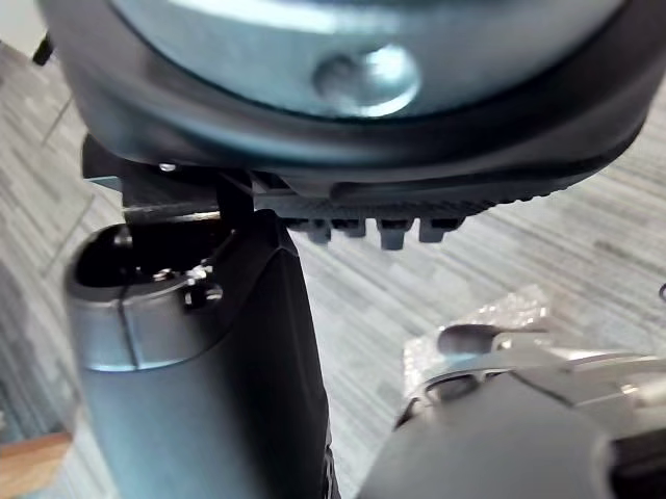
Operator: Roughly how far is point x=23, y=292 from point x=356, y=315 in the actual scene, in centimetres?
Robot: Roughly 116.4 centimetres in a straight line.
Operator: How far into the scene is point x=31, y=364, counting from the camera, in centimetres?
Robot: I'd say 102.9 centimetres.
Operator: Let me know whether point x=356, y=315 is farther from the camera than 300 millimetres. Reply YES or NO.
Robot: YES.
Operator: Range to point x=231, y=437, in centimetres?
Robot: Looks like 5.5 centimetres.
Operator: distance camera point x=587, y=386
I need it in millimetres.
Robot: Its depth is about 151 millimetres.
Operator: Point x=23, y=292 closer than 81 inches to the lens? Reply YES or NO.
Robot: YES.
